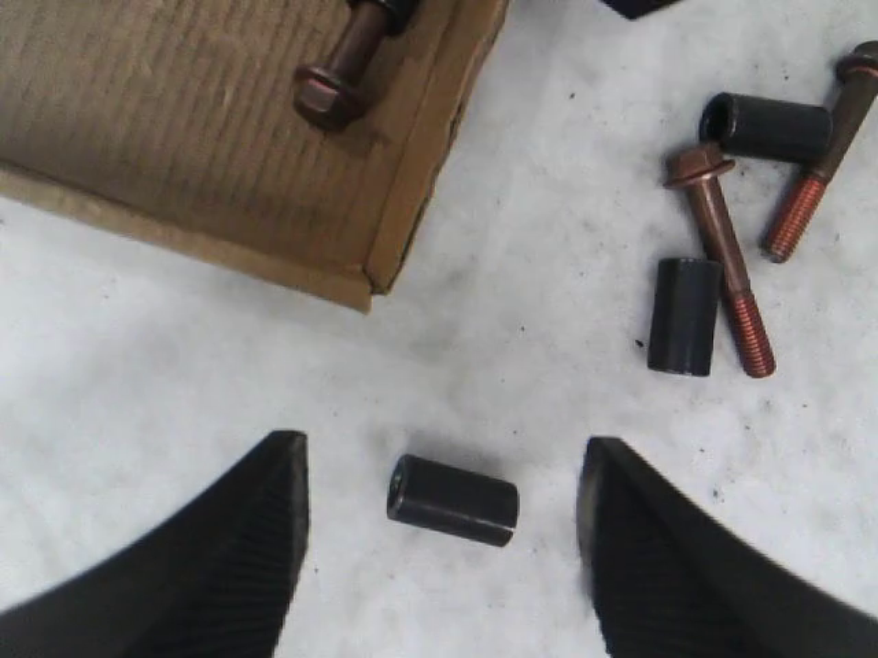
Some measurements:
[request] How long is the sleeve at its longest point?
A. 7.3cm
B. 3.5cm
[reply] B
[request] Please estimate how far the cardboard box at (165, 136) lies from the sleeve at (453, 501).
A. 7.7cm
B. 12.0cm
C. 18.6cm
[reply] B
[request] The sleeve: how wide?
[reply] 1.7cm
